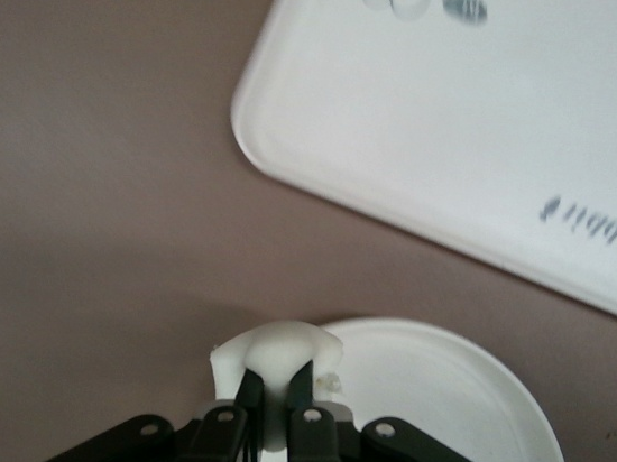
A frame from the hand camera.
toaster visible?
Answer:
nope
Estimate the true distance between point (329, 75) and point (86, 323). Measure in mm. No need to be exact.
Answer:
197mm
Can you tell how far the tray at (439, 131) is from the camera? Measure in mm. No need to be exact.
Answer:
250mm
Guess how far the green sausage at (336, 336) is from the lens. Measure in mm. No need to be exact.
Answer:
not in this picture
